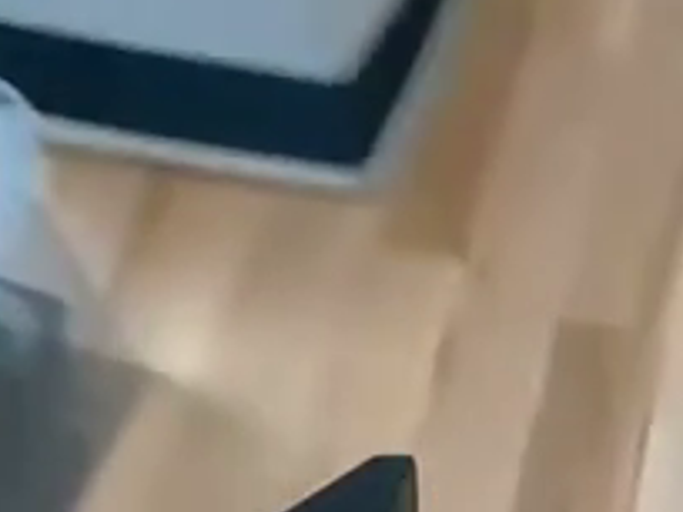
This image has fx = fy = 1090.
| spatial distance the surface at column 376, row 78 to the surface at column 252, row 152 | 7.2 centimetres |
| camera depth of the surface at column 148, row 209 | 50.9 centimetres |
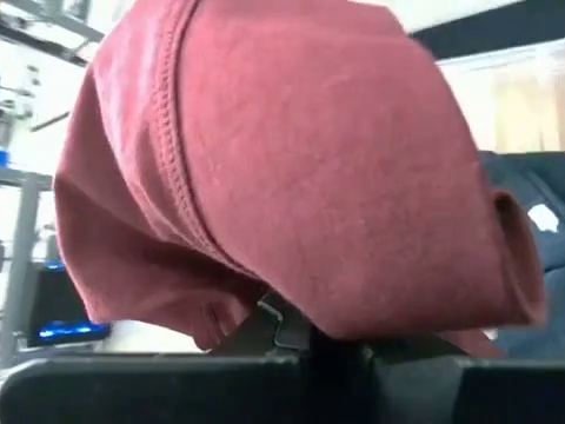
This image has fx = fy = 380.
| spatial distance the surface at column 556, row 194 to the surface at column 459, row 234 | 23.3 centimetres |
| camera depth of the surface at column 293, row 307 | 7.4 centimetres |
